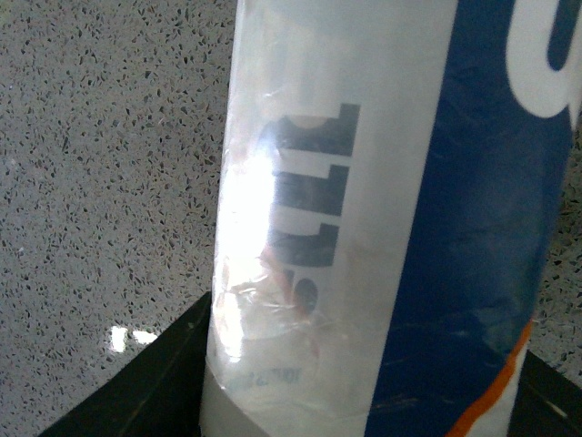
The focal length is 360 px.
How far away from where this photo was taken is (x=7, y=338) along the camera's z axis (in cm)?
19.1

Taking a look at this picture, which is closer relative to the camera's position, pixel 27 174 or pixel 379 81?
pixel 379 81

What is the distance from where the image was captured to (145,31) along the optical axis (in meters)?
0.146

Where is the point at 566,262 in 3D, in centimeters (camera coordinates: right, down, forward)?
(8.3, 1.2, 10.8)

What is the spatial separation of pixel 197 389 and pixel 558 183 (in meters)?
0.083

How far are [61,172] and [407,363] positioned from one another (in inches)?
6.80

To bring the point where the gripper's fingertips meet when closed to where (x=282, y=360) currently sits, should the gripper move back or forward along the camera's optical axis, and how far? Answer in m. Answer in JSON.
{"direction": "back", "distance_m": 0.034}

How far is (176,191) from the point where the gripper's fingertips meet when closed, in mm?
81

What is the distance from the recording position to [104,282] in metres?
0.166

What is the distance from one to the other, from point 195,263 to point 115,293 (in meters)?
0.046

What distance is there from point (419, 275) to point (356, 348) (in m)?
0.017

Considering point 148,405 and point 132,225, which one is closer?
point 148,405

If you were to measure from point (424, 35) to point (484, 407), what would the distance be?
0.066 m

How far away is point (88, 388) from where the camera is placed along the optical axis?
175mm

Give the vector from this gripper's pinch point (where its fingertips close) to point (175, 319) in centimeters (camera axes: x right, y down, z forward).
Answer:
(-5.8, 1.9, 5.4)

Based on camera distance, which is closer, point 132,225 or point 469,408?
point 469,408

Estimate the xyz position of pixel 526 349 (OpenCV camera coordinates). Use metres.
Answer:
(0.045, 0.024, 0.068)

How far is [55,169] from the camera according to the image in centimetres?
17.0

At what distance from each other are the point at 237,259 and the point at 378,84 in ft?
0.136

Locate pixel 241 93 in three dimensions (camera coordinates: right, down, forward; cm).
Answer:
(-1.0, -2.6, 7.1)

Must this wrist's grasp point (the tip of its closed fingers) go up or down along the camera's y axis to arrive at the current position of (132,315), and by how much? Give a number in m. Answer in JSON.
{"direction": "down", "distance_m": 0.019}

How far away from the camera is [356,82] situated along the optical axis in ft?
0.207

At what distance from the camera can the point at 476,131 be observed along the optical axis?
0.204ft

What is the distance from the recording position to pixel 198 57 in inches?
5.51

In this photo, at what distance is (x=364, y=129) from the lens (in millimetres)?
64
